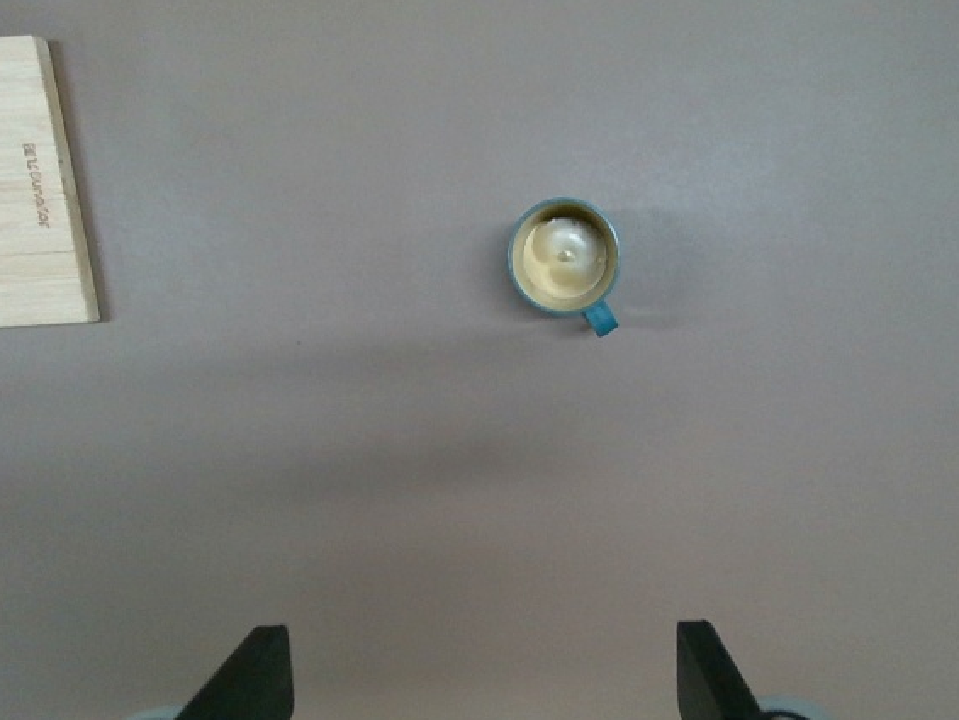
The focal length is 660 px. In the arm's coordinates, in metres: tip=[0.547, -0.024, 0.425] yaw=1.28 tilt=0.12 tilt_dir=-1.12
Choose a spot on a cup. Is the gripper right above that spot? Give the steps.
Cup: pixel (562, 250)
Going straight down, the gripper lands at: (557, 364)
Error right in the image ~ 0.005 m
Error up in the image ~ 0.100 m
Image right, in the arm's axes = (cos(yaw), sin(yaw)) = (cos(1.28), sin(1.28)) = (0.287, 0.958)
Image up, in the arm's axes = (-sin(yaw), cos(yaw)) = (-0.958, 0.287)
Move = error right * image right + error up * image up = 0.005 * (0.287, 0.958) + 0.100 * (-0.958, 0.287) = (-0.094, 0.033) m
Goal = tip + move = (0.547, -0.024) + (-0.094, 0.033) = (0.453, 0.009) m
Distance to move = sqrt((-0.094)**2 + 0.033**2) = 0.100 m
Lined up (within 0.02 m)? 0.100 >= 0.02, so no
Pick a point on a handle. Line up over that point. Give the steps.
Handle: pixel (600, 318)
Going straight down, the gripper lands at: (557, 364)
Error right in the image ~ 0.037 m
Error up in the image ~ 0.044 m
Image right, in the arm's axes = (cos(yaw), sin(yaw)) = (cos(1.28), sin(1.28)) = (0.287, 0.958)
Image up, in the arm's axes = (-sin(yaw), cos(yaw)) = (-0.958, 0.287)
Move = error right * image right + error up * image up = 0.037 * (0.287, 0.958) + 0.044 * (-0.958, 0.287) = (-0.032, 0.048) m
Goal = tip + move = (0.547, -0.024) + (-0.032, 0.048) = (0.515, 0.024) m
Distance to move = sqrt((-0.032)**2 + 0.048**2) = 0.058 m
Already lined up (within 0.02 m)? 0.058 >= 0.02, so no
